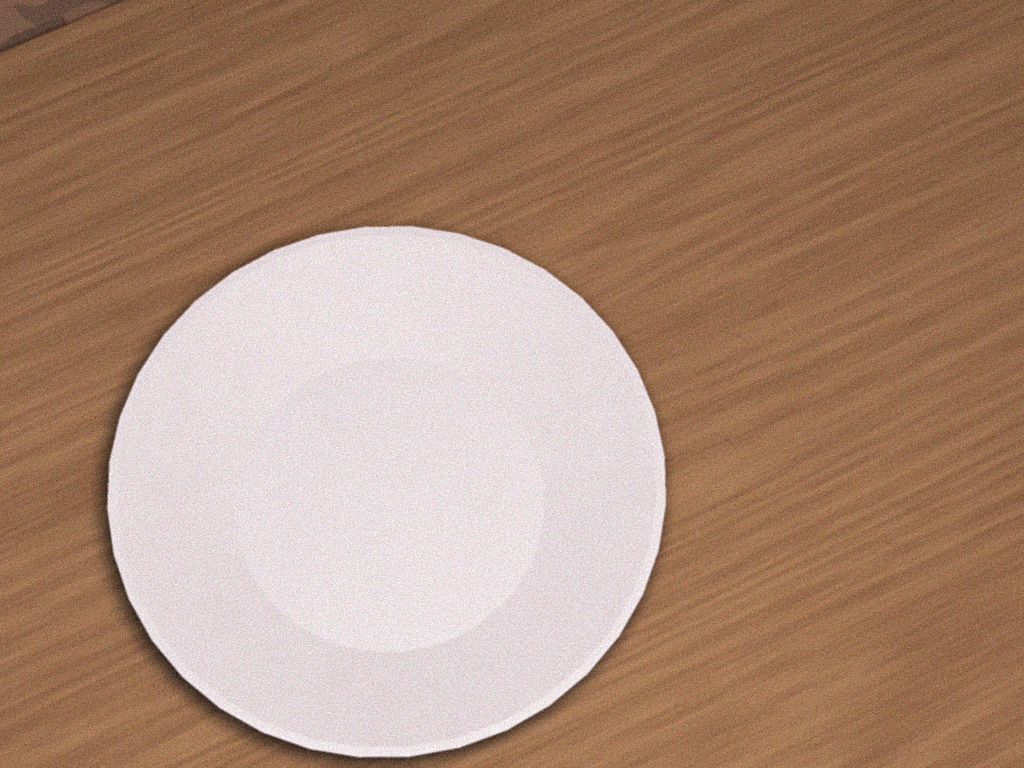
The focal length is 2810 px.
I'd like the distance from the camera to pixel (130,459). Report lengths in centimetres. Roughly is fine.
around 89 cm

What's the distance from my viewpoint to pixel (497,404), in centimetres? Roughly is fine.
around 92 cm

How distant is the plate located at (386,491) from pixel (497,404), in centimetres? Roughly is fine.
around 5 cm

